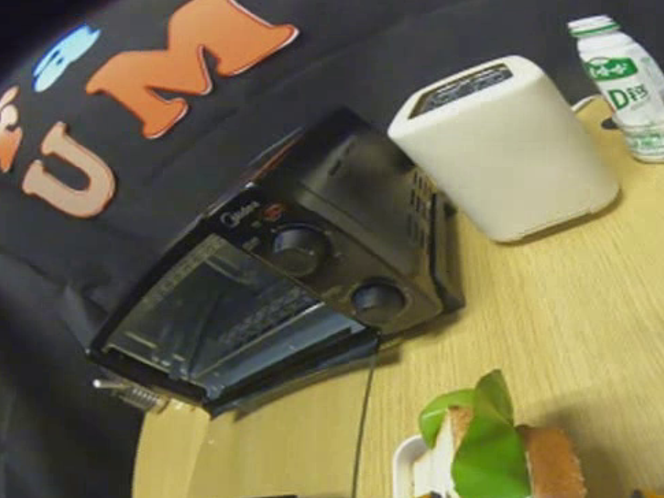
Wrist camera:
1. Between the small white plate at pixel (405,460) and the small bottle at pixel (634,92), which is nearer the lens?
small white plate
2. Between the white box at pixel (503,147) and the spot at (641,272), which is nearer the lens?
spot at (641,272)
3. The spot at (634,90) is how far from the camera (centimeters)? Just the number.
27.6
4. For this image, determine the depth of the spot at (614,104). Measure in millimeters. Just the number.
299
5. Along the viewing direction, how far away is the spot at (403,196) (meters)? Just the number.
0.376
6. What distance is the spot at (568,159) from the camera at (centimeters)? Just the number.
27.6
